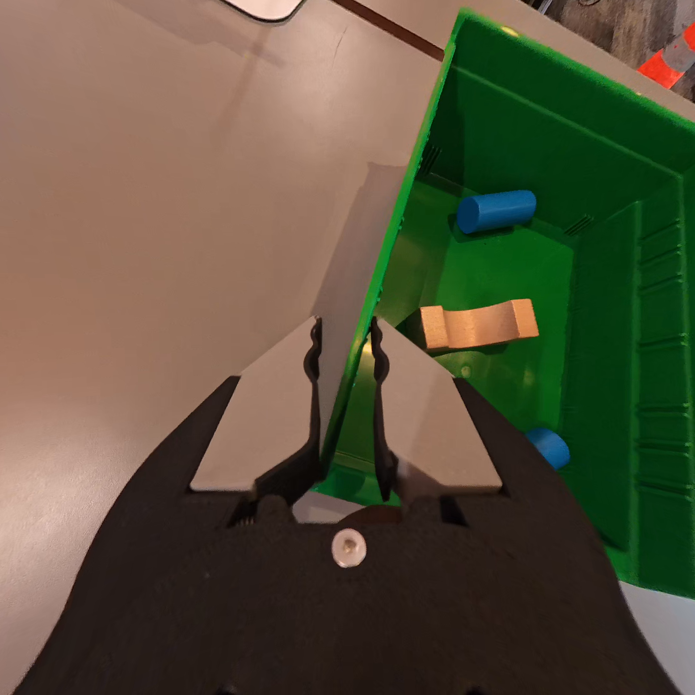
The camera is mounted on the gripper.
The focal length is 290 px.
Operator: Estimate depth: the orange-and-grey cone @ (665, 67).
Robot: Around 1.081 m.
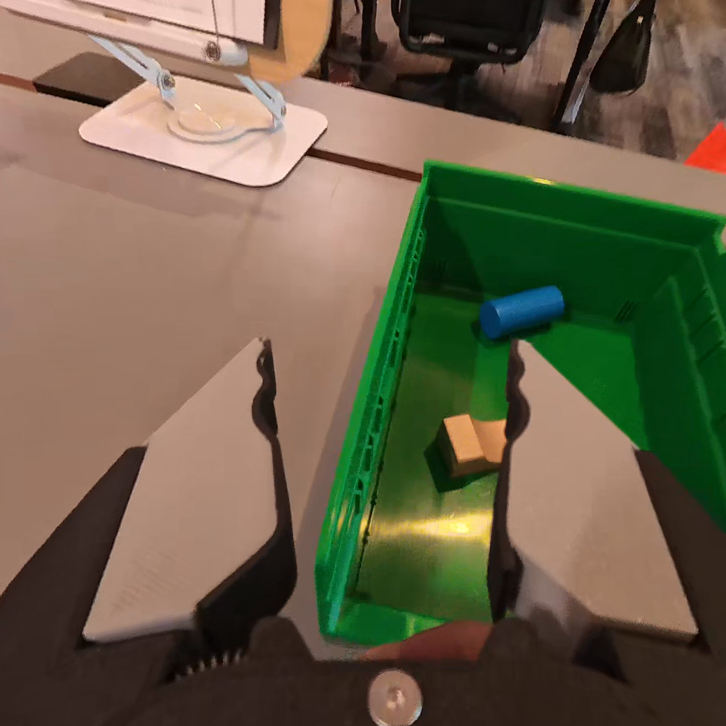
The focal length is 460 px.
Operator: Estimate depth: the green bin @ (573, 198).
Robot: Around 0.317 m.
